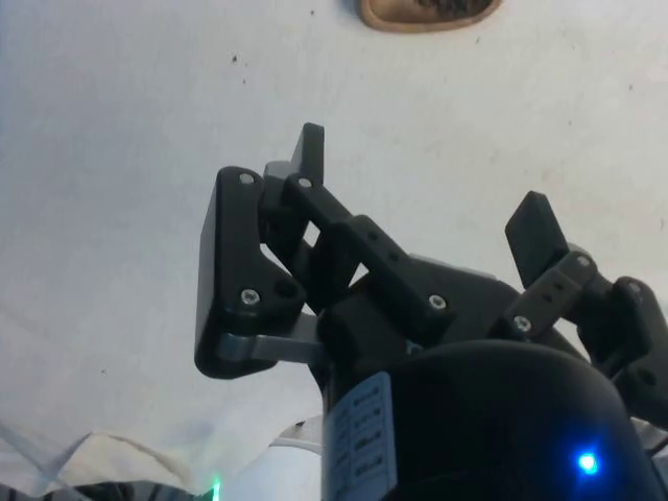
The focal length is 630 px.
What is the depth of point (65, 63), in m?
0.43
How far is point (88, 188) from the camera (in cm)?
49.6
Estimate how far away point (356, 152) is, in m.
0.49
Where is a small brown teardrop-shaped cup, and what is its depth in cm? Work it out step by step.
Location: (402, 16)
Edge pixels: (361, 16), (485, 16)
Size in the image = 485 - 361 = 124 px
Physical size: about 8.0 cm
Depth = focal length * physical size / size in the image = 630 * 8.0 / 124 = 40.6 cm
